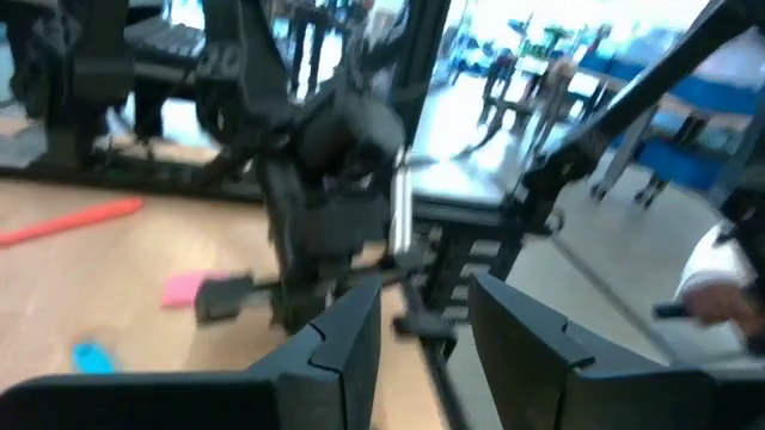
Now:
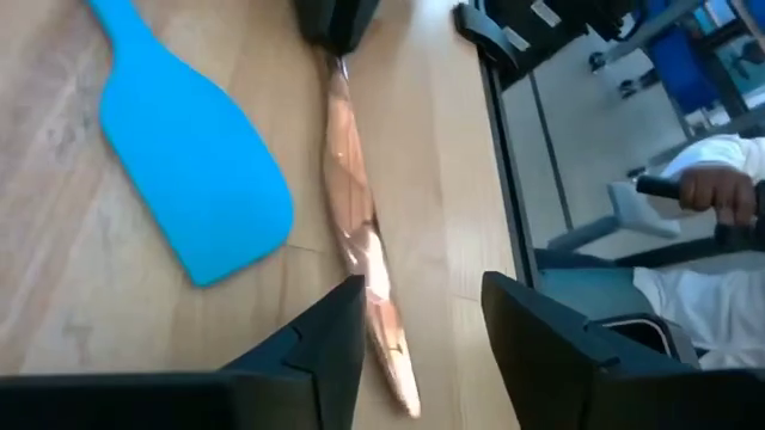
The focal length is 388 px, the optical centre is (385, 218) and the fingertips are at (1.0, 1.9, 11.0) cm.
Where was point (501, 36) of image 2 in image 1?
[440, 325]
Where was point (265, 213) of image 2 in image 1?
out of view
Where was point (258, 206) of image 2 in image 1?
out of view
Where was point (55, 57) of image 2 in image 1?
out of view
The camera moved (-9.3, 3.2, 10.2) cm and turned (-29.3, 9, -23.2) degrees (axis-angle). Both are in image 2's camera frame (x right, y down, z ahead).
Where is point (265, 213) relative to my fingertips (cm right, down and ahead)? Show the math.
Same point in image 1: out of view, so can't triangulate
Estimated depth ~ 11.3 cm
Right of the camera = (x - centre x) * depth / focal length = (265 - 385) * 11.3 / 388 = -3.5 cm
Down from the camera = (y - centre y) * depth / focal length = (213 - 218) * 11.3 / 388 = -0.1 cm
Offset = (right, down, depth) - fingertips = (-3.5, -0.1, 11.3) - (1.0, 1.9, 11.0) = (-4.5, -2.0, 0.3) cm
If I closed now, would that point be between the fingertips? no
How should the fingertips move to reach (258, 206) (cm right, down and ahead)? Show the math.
Same point in image 1: out of view, so can't triangulate
Estimated depth ~ 11.3 cm
Right of the camera = (x - centre x) * depth / focal length = (258 - 385) * 11.3 / 388 = -3.7 cm
Down from the camera = (y - centre y) * depth / focal length = (206 - 218) * 11.3 / 388 = -0.3 cm
Offset = (right, down, depth) - fingertips = (-3.7, -0.3, 11.3) - (1.0, 1.9, 11.0) = (-4.7, -2.2, 0.3) cm
If I closed now, would that point be between the fingertips? no
